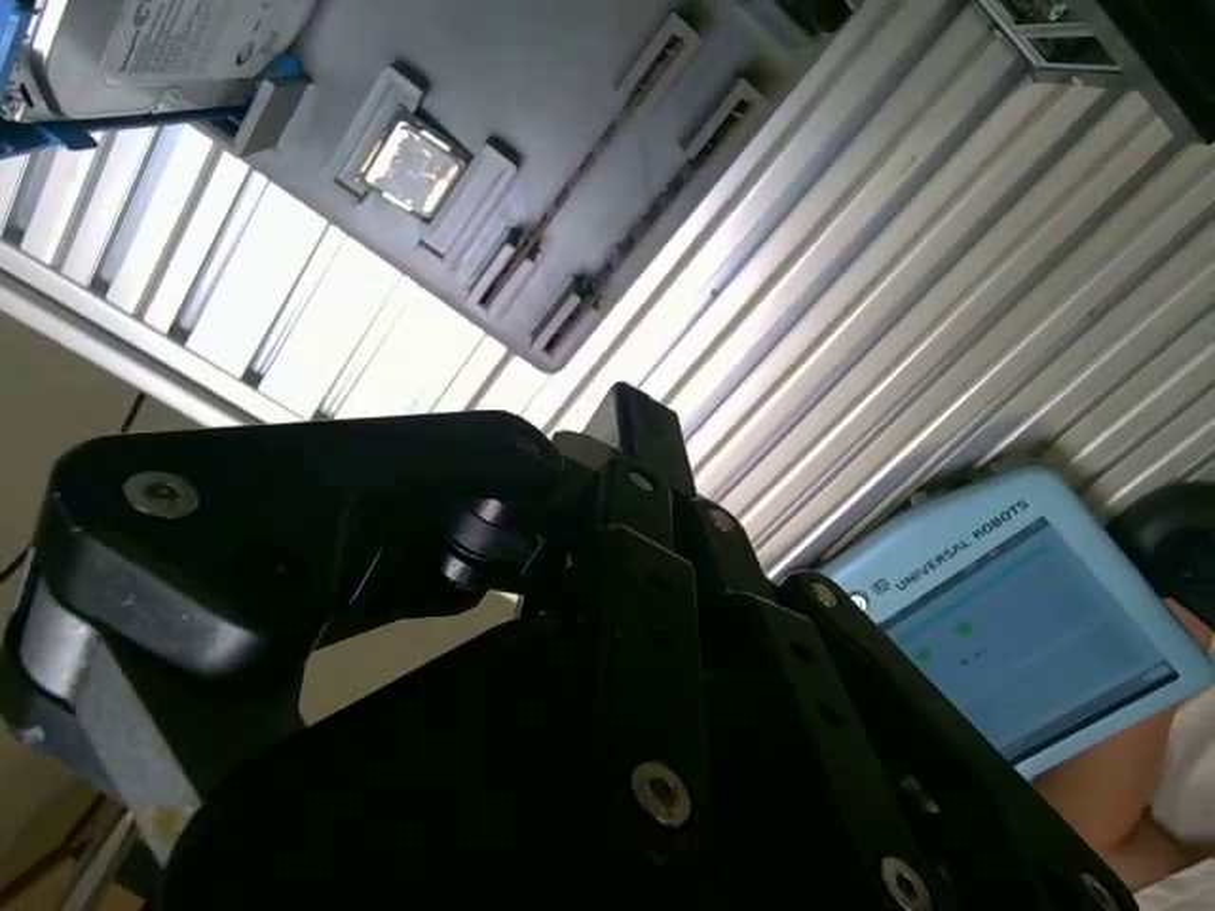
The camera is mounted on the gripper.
I'd like to know the width of the processor chip. (Unit: meters) -> 0.034
Quick one: depth of the processor chip in meters? -> 0.319
